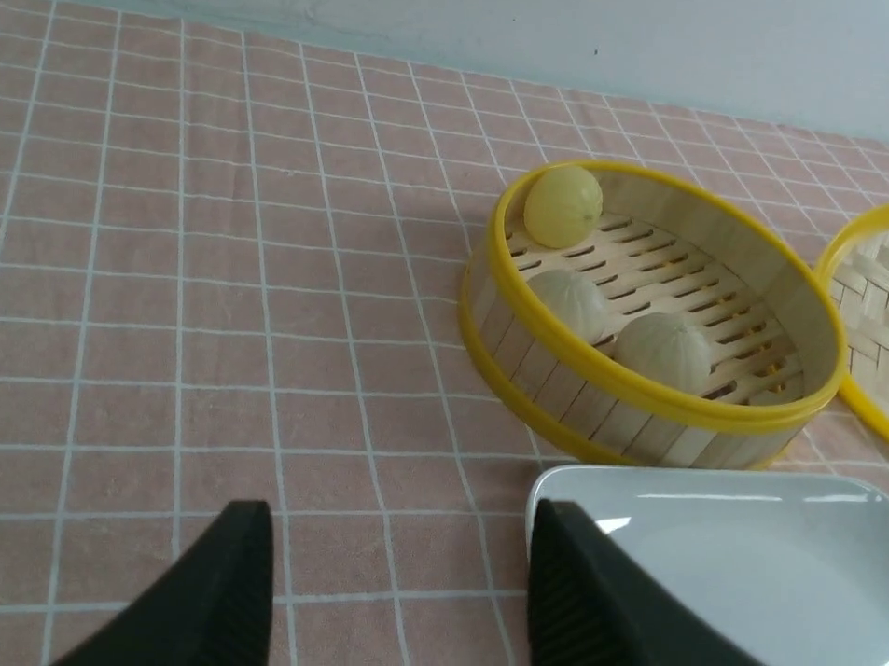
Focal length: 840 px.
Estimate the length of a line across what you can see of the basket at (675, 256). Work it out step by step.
Physical span ≈ 19.9 cm
Edge pixels: (481, 248), (819, 409)
Span in pixels = √((819 − 481)² + (409 − 248)²) = 374 px
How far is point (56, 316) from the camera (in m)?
0.43
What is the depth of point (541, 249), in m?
0.54
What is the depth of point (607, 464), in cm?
44.2
